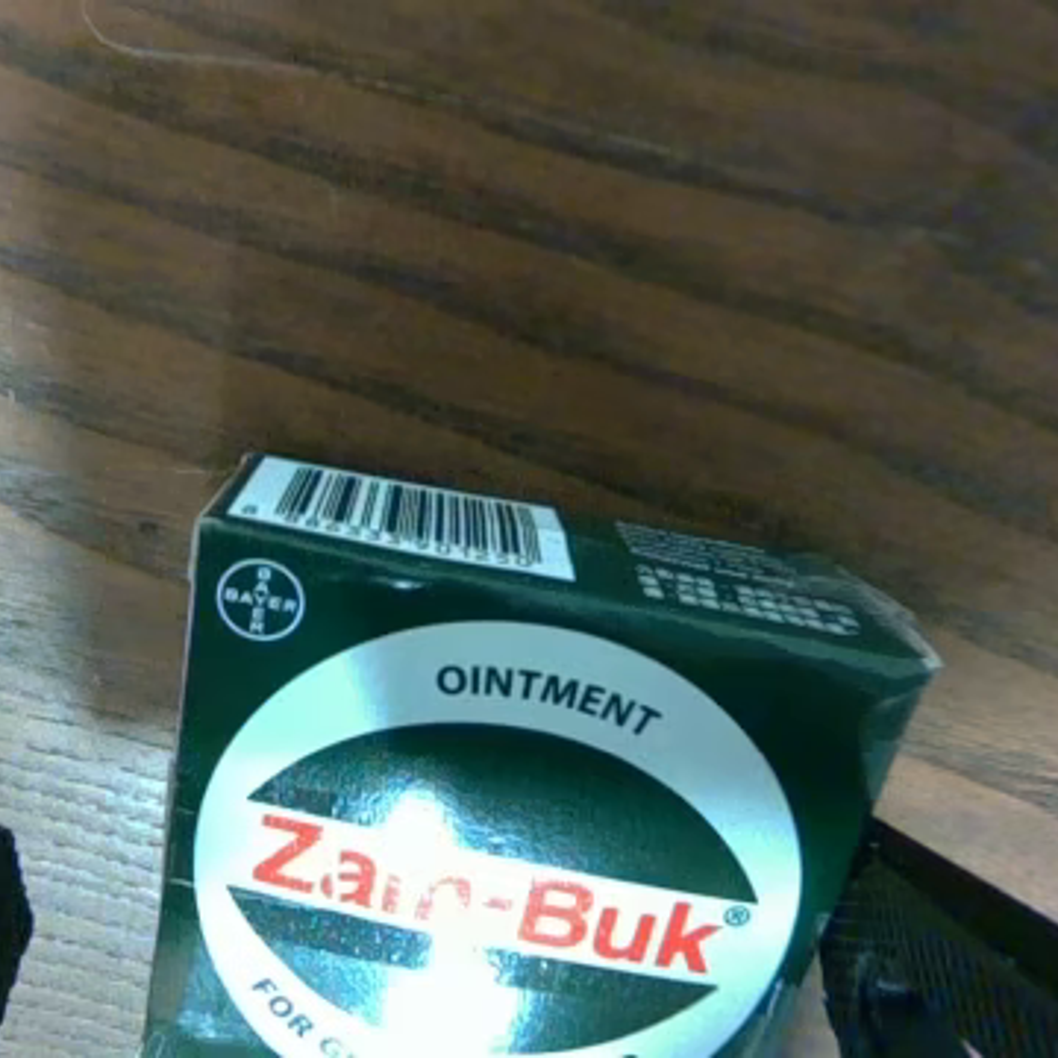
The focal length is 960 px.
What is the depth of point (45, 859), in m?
0.12
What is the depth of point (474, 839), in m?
0.08
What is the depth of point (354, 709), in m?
0.08
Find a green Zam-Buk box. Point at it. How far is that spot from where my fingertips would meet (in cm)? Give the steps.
Where the fingertips would meet: pixel (384, 870), depth ≈ 9.5 cm
Green Zam-Buk box: pixel (542, 730), depth ≈ 8.0 cm
Ahead = object depth - fingertip depth = 8.0 - 9.5 = -1.5 cm
Right of the fingertips ≈ 1.3 cm
Down from the fingertips ≈ -1.7 cm
Straight-line distance = sqrt(ahead^2 + right^2 + down^2) = sqrt((-1.5)^2 + 1.3^2 + (-1.7)^2) = 2.6 cm
